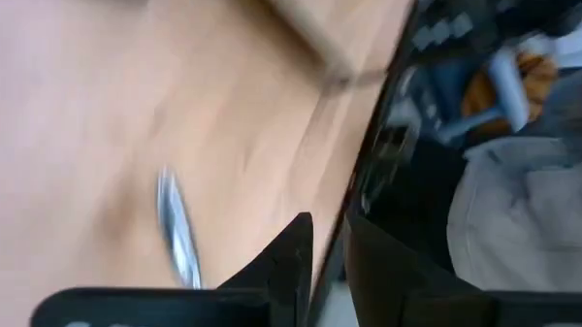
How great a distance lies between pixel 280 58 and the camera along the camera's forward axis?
350mm

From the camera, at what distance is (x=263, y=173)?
12.83 inches

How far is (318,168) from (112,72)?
0.756ft

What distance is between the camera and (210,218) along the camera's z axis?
28.5 centimetres

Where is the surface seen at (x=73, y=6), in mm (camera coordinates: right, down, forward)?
(-158, -114, 231)

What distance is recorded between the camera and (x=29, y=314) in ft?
0.663

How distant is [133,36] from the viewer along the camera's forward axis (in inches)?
10.05

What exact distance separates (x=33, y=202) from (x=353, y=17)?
0.350 meters

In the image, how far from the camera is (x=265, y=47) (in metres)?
0.339

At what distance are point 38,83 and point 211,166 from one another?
0.448 ft

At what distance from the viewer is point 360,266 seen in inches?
3.24

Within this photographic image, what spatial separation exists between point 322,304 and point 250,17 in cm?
32.7

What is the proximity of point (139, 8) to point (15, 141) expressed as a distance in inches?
5.37

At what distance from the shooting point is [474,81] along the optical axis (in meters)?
1.192

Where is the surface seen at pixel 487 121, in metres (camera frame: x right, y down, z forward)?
(0.670, -0.142, 1.053)

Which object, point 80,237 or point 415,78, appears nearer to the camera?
point 80,237

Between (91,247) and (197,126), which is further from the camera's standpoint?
(197,126)

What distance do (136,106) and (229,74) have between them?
0.310 ft

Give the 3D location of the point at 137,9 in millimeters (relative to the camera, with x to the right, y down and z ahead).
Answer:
(-126, -126, 259)

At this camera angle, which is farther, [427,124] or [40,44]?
[427,124]

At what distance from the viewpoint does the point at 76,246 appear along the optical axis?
220mm

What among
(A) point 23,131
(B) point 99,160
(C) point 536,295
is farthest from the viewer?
(B) point 99,160

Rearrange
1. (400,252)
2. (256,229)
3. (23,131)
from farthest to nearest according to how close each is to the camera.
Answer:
(256,229)
(23,131)
(400,252)
